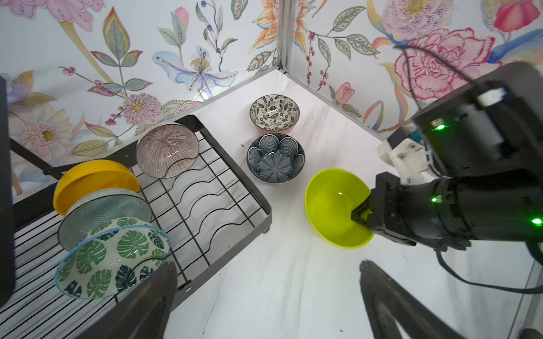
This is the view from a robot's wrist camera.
(1) Which way should the gripper drift, left or right, to bump into the yellow bowl at (97, 174)?
Solution: left
(2) To bring the yellow bowl at (97, 174) to the middle of the view, should the image content be dragged right or left?
Solution: right
